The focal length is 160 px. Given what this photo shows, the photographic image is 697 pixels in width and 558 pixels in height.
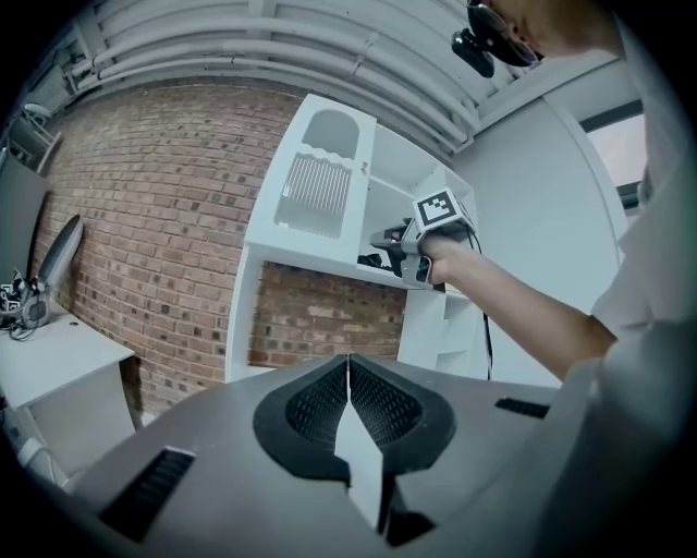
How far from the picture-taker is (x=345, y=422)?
17.32 inches

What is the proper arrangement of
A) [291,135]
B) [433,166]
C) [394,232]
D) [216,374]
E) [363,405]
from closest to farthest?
[363,405], [394,232], [291,135], [216,374], [433,166]

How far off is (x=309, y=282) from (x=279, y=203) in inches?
15.80

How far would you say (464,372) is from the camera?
663mm

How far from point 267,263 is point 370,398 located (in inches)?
27.26

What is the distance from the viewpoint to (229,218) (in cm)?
61.0

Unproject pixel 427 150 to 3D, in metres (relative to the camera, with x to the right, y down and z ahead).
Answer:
(0.698, -1.102, 1.166)

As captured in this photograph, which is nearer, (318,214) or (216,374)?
(318,214)

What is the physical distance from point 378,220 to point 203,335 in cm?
96.3

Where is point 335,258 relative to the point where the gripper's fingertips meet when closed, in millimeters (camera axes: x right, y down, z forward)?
(-41, -98, 325)

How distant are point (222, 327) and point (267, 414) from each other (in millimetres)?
753

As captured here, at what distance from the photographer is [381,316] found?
85.9cm

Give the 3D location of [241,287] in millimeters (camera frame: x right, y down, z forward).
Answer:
(-264, 29, 363)

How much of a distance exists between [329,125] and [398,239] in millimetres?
523

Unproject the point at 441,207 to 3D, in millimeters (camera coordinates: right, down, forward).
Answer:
(142, -103, 221)

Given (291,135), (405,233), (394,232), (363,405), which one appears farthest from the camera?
(291,135)

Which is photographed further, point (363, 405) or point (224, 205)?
point (224, 205)

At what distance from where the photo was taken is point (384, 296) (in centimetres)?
87.1

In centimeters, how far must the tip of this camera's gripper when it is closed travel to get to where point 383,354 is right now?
86.0

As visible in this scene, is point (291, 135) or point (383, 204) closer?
point (291, 135)

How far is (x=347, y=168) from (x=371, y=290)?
1.887 feet

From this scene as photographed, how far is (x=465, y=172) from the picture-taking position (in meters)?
1.17

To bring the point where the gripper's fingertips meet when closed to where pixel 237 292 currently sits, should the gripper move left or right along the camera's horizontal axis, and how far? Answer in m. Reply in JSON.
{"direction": "left", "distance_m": 0.274}

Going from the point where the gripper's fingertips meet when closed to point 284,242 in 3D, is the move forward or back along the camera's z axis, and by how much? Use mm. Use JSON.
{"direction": "forward", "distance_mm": 280}

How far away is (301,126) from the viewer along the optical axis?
421mm

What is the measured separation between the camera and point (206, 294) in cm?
56.0

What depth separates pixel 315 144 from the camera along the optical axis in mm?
443
